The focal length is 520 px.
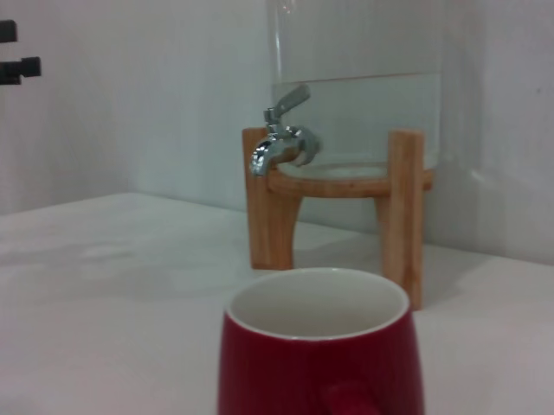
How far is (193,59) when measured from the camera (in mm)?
803

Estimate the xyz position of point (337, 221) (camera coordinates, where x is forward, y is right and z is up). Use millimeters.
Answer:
(681, 71, -15)

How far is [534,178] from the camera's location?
1.633 feet

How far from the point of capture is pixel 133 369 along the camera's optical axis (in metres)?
0.35

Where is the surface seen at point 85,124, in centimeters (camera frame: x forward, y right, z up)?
(108.4, -40.6, 17.7)

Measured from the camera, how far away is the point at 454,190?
557 millimetres

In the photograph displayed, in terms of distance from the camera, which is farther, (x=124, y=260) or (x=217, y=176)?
(x=217, y=176)

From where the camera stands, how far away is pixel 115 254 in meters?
0.61

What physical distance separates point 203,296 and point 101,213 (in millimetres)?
429

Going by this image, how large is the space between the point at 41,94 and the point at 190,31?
0.57m

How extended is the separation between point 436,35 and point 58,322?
0.39 meters

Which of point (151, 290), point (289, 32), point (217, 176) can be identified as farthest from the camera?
point (217, 176)

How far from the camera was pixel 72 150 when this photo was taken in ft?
3.77

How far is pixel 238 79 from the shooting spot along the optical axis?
0.74m

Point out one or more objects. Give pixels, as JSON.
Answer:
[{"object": "cup", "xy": [319, 354]}]

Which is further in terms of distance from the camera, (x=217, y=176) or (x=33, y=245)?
(x=217, y=176)

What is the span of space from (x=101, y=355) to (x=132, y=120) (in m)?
0.66

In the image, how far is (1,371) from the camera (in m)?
0.36
